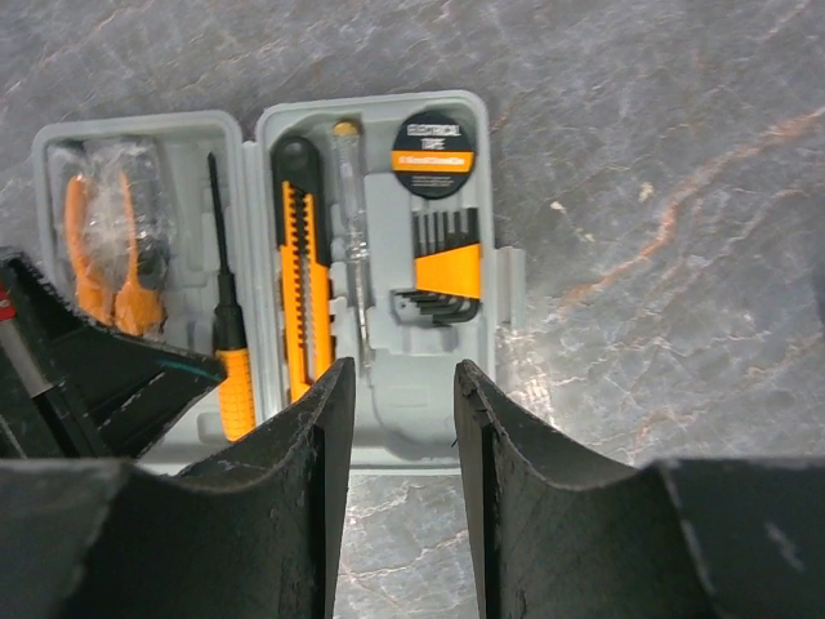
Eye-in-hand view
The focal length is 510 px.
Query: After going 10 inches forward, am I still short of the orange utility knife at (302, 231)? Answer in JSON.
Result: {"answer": false}
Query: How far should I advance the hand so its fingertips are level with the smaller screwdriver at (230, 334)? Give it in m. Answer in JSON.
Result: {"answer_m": 0.088}
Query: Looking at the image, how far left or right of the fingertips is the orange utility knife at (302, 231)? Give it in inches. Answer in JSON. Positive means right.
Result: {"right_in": -2.1}
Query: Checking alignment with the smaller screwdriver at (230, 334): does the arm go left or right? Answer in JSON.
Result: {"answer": "left"}
